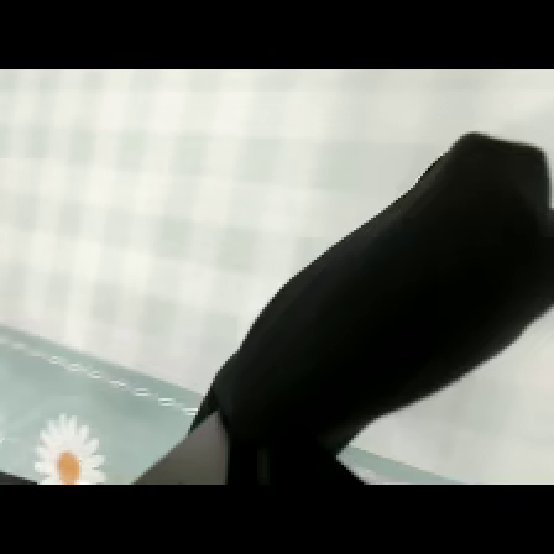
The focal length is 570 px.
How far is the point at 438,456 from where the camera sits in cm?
41.4

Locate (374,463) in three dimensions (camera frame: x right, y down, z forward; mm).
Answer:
(104, 121, 439)

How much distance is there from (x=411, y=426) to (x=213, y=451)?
1.015ft

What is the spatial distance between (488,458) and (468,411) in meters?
0.03

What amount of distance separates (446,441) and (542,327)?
10.4 centimetres

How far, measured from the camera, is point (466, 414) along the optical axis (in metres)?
0.40

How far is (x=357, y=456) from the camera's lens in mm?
445

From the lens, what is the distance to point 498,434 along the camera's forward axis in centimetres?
39.1

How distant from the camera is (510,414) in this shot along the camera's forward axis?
1.266 ft

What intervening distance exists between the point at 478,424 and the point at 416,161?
191 millimetres

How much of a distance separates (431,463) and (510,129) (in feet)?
0.78

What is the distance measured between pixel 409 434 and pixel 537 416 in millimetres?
88

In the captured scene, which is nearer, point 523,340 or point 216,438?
point 216,438

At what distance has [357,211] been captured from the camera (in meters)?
0.44

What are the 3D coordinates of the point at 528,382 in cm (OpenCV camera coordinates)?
(19.1, 4.9, 37.8)

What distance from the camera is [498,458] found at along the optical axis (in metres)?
0.39

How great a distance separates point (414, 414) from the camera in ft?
1.38

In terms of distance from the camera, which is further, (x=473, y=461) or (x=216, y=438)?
(x=473, y=461)

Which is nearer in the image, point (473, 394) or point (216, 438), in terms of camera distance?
point (216, 438)

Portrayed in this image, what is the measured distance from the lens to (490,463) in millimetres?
395

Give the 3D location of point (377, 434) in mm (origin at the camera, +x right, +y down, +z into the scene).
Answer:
(105, 97, 436)
